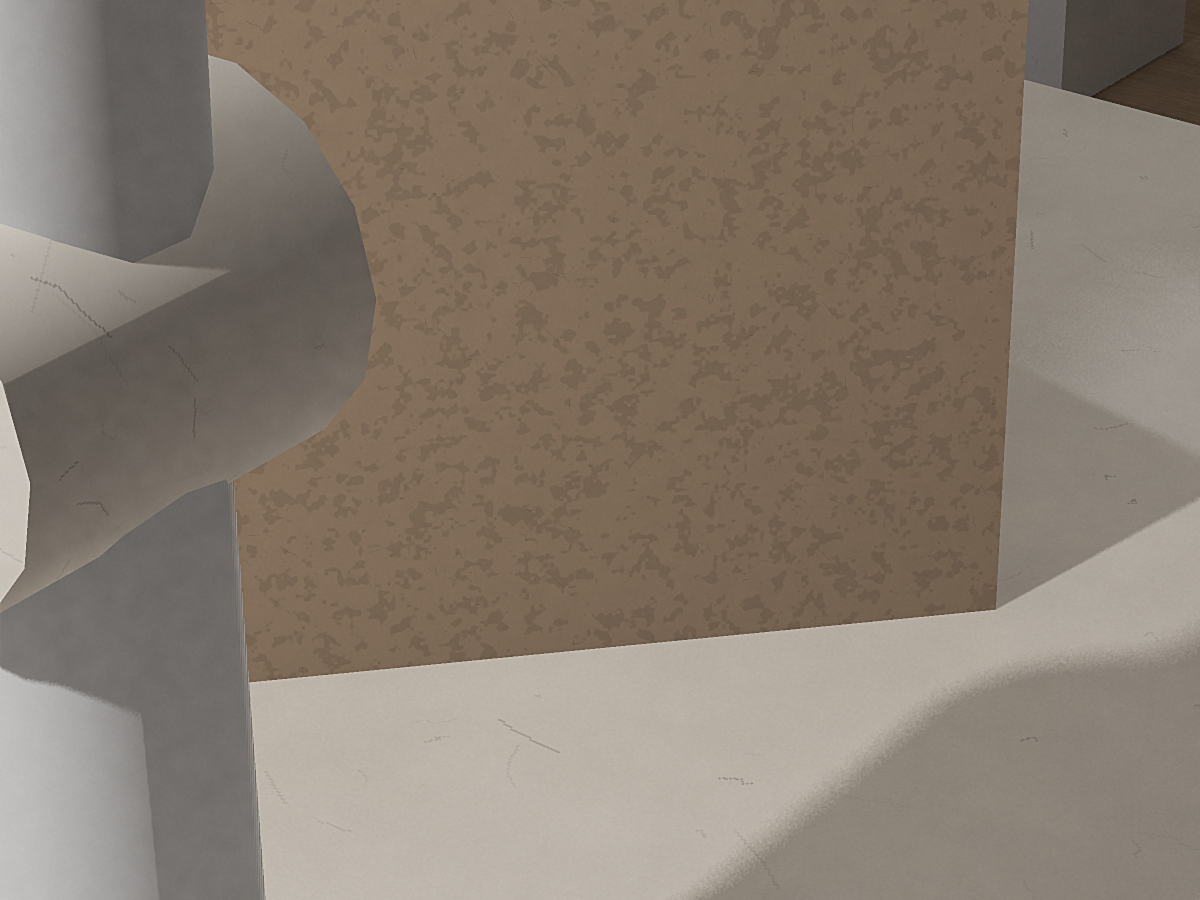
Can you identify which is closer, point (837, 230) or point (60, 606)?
point (60, 606)

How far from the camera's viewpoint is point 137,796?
0.501 m

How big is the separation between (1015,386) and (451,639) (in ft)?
0.669

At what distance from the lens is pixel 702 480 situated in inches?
29.71

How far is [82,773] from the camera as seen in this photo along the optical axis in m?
0.496

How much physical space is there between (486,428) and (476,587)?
0.042 meters

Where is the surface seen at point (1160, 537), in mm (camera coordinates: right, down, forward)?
(141, 22, 815)

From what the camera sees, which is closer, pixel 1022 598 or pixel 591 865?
pixel 591 865

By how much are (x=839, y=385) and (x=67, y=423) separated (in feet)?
1.071

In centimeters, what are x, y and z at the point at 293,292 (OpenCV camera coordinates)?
(-4.6, -2.3, 48.1)

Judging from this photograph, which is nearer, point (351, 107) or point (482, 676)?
point (351, 107)

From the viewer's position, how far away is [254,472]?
2.409 feet

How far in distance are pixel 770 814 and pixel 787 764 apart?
20mm

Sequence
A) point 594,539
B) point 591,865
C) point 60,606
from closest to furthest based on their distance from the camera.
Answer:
point 60,606 < point 591,865 < point 594,539

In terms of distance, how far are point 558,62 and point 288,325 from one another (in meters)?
0.231

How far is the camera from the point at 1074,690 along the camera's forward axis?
0.753 m

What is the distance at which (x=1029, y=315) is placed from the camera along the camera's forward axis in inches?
36.50

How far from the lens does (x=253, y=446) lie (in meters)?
0.489

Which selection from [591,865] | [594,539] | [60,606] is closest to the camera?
[60,606]

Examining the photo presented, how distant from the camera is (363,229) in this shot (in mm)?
710

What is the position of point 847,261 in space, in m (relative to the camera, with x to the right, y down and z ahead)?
(0.056, -0.043, 0.734)

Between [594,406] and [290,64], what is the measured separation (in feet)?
0.359

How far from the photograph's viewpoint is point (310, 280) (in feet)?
1.587
